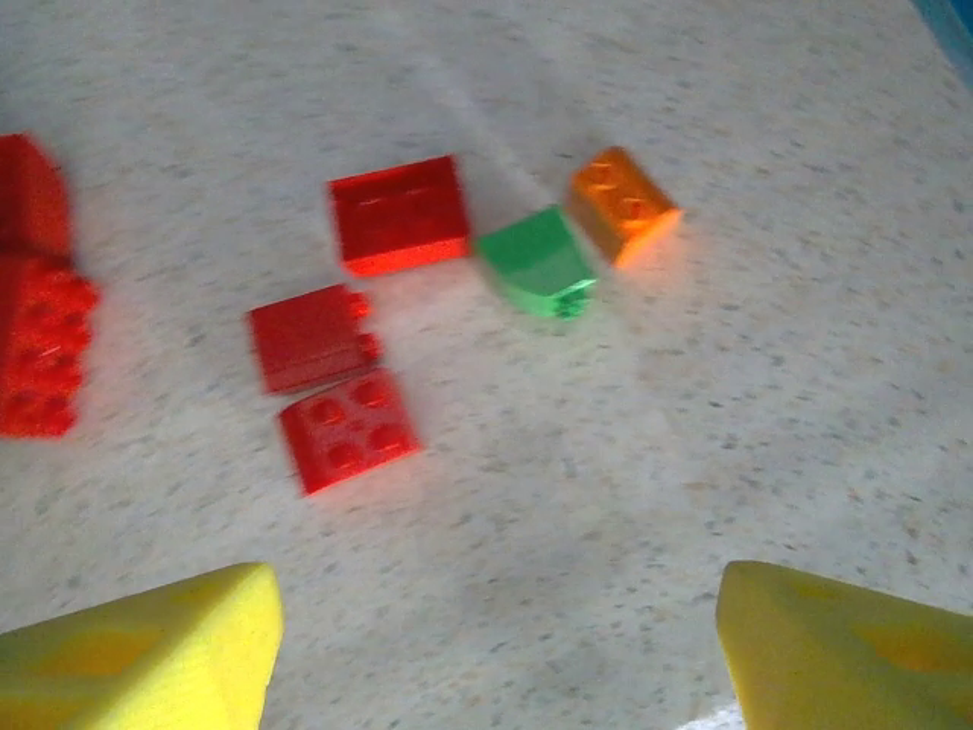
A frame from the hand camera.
Query: To drag the long red lego near x=312, y=342 away from the orange lego near x=624, y=212, should I pull it leftward in the picture?
Result: Yes
Query: Starting a slow upward pan at the bottom of the picture, which would a viewer see before the other: the orange lego near x=624, y=212 or the long red lego near x=312, y=342?
Result: The long red lego
Query: If this photo were mirrored left-to-right, would the long red lego near x=312, y=342 then appear to the right of the orange lego near x=624, y=212?
Result: Yes
